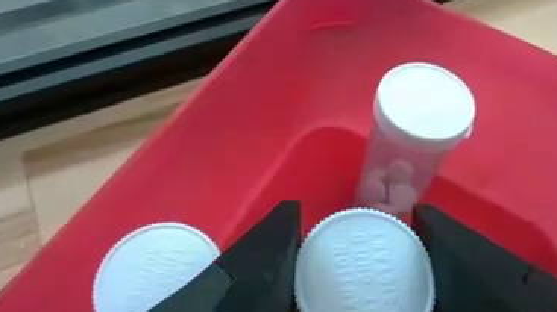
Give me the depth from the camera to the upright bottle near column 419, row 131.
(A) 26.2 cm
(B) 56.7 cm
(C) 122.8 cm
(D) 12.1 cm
(D)
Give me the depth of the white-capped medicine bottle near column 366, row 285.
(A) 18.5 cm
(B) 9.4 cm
(B)
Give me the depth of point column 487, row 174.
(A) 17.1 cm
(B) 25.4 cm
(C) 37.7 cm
(A)
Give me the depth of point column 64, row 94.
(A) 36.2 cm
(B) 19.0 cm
(B)
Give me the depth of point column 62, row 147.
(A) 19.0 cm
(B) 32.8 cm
(A)
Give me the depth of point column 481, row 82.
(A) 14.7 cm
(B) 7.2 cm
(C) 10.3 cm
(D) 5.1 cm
(A)
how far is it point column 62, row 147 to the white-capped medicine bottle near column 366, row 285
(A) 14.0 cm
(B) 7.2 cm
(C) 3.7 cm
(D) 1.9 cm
(A)
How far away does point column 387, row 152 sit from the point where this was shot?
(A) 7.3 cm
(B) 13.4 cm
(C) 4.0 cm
(B)
